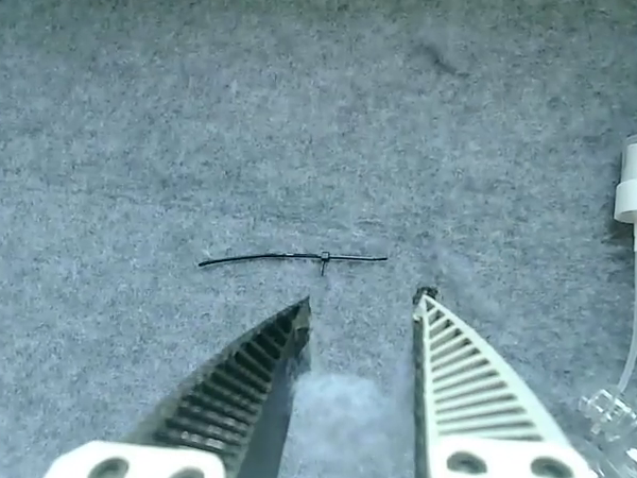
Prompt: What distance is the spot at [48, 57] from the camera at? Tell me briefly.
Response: Looks like 33.8cm.

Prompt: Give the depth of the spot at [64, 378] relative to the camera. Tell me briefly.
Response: Maybe 28.9cm.

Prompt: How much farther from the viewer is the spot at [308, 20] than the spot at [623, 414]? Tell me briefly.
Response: Just about 7.6cm.

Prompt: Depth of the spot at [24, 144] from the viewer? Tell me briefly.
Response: Maybe 32.8cm.

